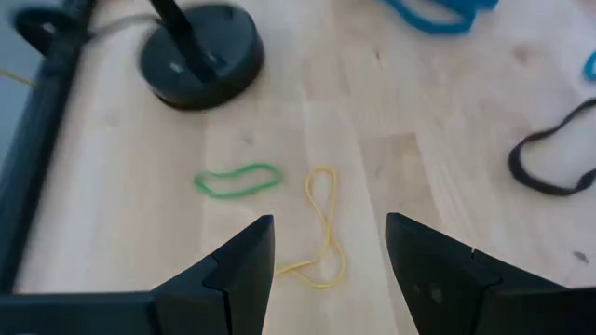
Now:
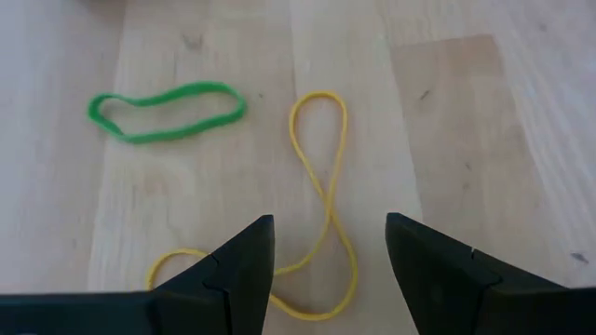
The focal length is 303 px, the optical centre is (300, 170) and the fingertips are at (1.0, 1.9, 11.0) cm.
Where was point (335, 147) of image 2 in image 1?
[331, 198]
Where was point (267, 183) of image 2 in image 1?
[295, 220]
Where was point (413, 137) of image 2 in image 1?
[372, 194]
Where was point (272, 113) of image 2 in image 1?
[295, 181]
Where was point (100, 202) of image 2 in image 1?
[203, 233]
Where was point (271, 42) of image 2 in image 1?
[292, 139]
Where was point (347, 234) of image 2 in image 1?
[341, 247]
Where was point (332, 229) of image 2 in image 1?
[331, 244]
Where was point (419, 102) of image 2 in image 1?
[375, 174]
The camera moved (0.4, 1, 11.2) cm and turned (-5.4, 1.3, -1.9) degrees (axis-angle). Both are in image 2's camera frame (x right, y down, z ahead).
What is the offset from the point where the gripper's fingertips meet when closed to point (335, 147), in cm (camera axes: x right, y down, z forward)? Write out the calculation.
Match in image 1: (331, 198)
Lens distortion: small
With the camera's turn undone = (331, 198) rotated by (5.4, -1.3, 1.9) degrees = (323, 170)
Parallax in y = 170 - 147 = 23 px
Pixels from centre = 170 - 170 = 0 px
Depth = (focal length * move down - pixels from centre * move ahead) / parallax = (303 * 1 - 0 * 11.2) / 23 = (303 - 0) / 23 = 303 / 23 = 13.2 cm
Right of the camera = (x - centre x) * depth / focal length = (335 - 300) * 13.2 / 303 = 1.5 cm
Down from the camera = (y - centre y) * depth / focal length = (147 - 170) * 13.2 / 303 = -1.0 cm
From the fingertips = (right, down, depth) - fingertips = (1.5, -1.0, 13.2) - (1.0, 1.9, 11.0) = (0.5, -2.9, 2.2) cm
Is that point where the fingertips would close? no
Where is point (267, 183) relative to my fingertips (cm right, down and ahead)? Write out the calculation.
Match in image 1: (295, 220)
Lens distortion: small
With the camera's turn undone = (295, 220) rotated by (5.4, -1.3, 1.9) degrees = (287, 191)
Parallax in x = 287 - 267 = 20 px
Pixels from centre = 287 - 300 = -13 px
Depth = (focal length * move right - pixels from centre * move ahead) / parallax = (303 * 0.4 - (-13) * 11.2) / 20 = (121.2 - (-145.6)) / 20 = 266.8 / 20 = 13.3 cm
Right of the camera = (x - centre x) * depth / focal length = (267 - 300) * 13.3 / 303 = -1.4 cm
Down from the camera = (y - centre y) * depth / focal length = (183 - 170) * 13.3 / 303 = 0.6 cm
From the fingertips = (right, down, depth) - fingertips = (-1.4, 0.6, 13.3) - (1.0, 1.9, 11.0) = (-2.4, -1.3, 2.3) cm
Is that point where the fingertips would close? no
